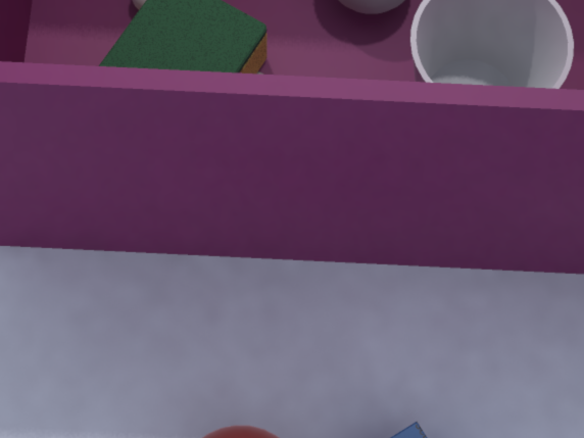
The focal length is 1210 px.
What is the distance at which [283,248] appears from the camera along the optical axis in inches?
25.98

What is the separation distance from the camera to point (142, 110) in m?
0.491

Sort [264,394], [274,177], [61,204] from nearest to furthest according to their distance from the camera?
[274,177], [61,204], [264,394]

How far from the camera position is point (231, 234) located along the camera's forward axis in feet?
2.101

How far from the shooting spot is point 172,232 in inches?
25.26

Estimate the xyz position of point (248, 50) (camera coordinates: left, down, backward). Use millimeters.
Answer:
(24, -94, -673)

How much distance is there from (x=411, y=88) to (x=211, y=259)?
237 mm

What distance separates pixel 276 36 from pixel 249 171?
0.630 feet

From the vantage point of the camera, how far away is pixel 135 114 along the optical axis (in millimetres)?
496

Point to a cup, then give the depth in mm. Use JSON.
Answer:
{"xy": [491, 33], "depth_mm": 688}

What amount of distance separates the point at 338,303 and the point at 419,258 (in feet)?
0.168

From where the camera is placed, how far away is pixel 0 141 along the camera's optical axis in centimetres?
53.0

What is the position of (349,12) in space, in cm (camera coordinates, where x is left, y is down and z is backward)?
(-3.5, -12.4, -72.7)

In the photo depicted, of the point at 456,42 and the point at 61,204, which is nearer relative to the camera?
the point at 61,204

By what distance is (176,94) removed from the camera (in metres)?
0.475

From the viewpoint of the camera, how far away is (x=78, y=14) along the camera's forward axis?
72.4 centimetres

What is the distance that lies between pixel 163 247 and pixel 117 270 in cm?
3.0
